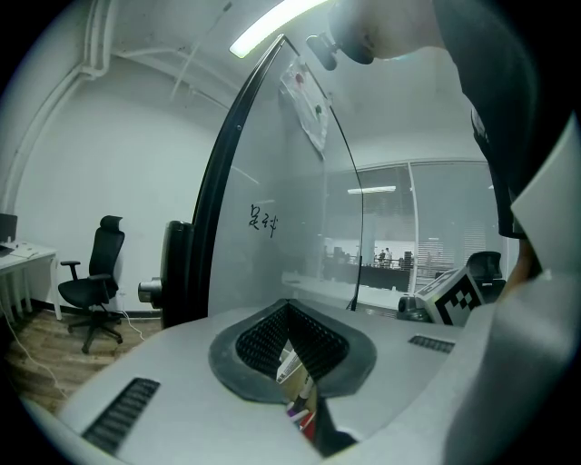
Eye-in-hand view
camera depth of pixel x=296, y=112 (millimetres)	216
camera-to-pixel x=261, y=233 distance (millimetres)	161
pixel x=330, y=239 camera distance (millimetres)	383
